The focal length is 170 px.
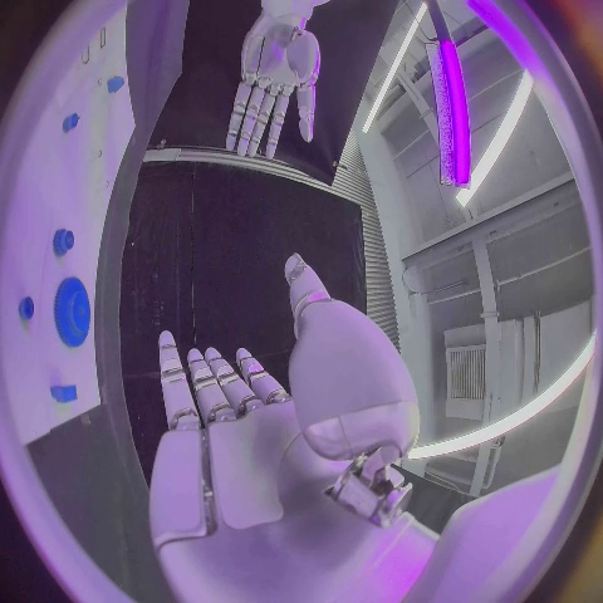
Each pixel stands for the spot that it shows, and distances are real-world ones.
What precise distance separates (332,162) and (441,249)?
53.38 inches

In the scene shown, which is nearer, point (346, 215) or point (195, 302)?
point (195, 302)

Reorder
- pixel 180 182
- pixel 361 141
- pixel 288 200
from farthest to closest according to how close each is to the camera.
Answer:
1. pixel 361 141
2. pixel 288 200
3. pixel 180 182

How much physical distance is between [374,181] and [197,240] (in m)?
1.846

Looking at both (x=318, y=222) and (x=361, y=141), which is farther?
(x=361, y=141)

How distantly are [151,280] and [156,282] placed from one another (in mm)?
25

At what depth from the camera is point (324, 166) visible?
1089 millimetres

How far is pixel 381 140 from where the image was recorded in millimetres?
2013

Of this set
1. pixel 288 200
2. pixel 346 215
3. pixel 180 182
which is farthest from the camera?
pixel 346 215

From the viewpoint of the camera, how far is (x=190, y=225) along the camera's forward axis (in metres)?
0.672

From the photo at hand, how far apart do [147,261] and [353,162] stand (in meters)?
1.831

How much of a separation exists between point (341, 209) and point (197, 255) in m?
0.966

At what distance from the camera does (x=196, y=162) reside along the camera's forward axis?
25.45 inches

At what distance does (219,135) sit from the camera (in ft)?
2.324

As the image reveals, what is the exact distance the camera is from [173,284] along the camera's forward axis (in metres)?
0.662

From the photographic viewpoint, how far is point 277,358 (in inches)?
35.41

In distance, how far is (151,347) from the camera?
59.1 cm

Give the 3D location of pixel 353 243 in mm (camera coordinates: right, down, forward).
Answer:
(437, -347, 1198)

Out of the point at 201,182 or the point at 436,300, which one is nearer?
the point at 201,182

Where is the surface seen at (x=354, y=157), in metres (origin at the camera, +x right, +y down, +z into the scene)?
(0.632, -1.218, 1.492)

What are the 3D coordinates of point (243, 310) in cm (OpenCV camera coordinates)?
(-25.9, 4.0, 81.8)

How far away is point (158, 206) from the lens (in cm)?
57.5

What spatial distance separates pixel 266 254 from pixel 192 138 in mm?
679
